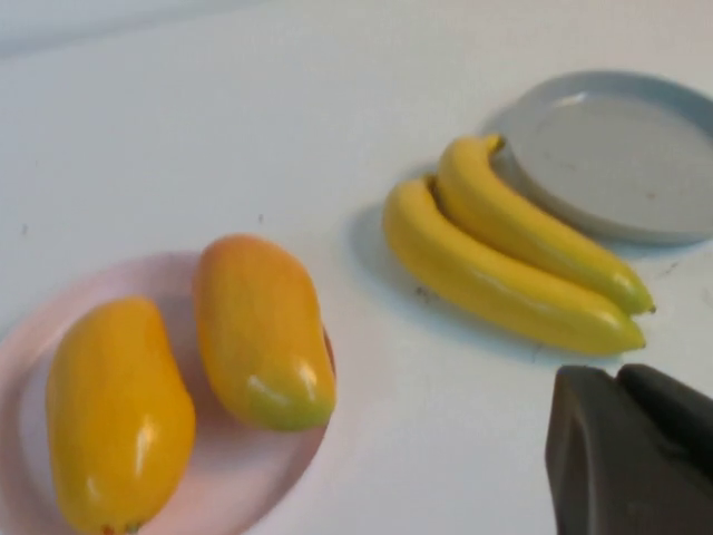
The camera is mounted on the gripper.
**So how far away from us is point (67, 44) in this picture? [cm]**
63.6 cm.

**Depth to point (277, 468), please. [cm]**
33.6 cm.

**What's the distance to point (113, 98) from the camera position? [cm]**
56.7 cm.

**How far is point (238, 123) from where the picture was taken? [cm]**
54.2 cm.

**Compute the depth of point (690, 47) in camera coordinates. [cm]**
60.9 cm.

